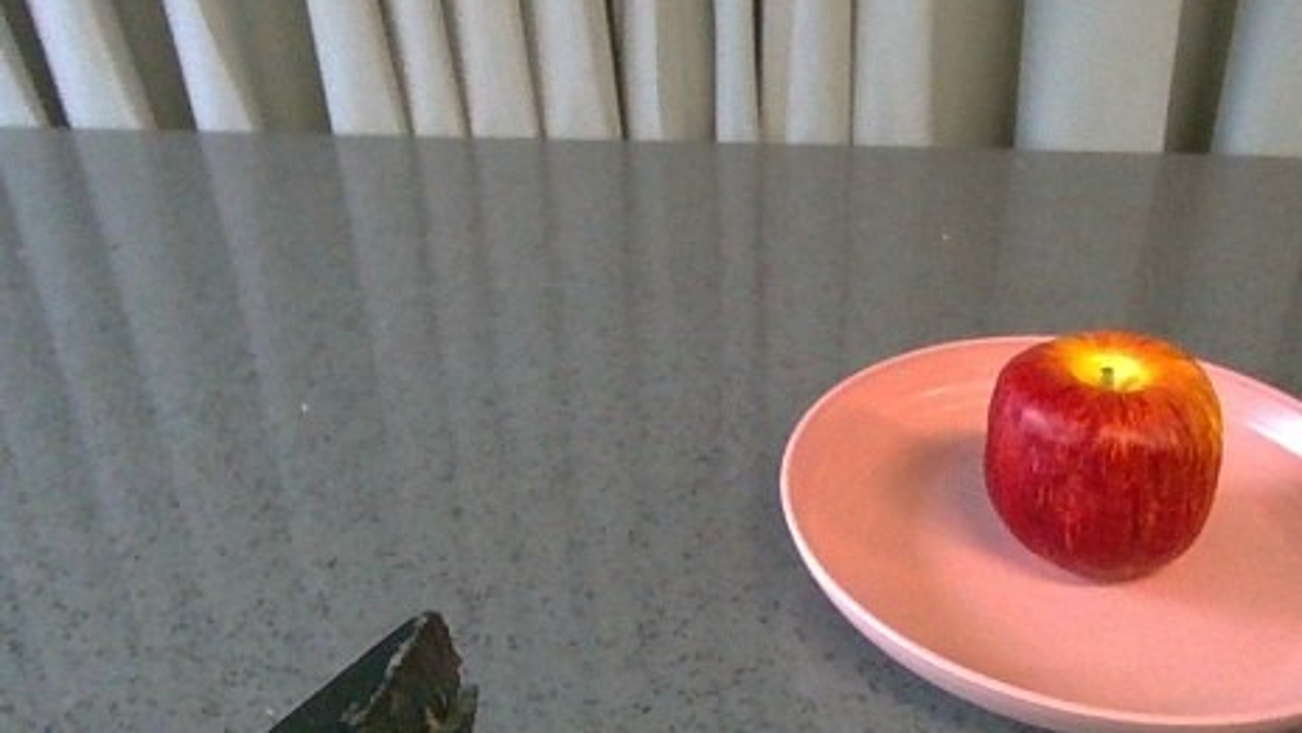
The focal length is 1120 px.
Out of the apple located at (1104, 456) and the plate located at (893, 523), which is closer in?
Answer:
apple
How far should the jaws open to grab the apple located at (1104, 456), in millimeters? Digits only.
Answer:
66
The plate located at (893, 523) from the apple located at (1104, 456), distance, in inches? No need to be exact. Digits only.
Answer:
3
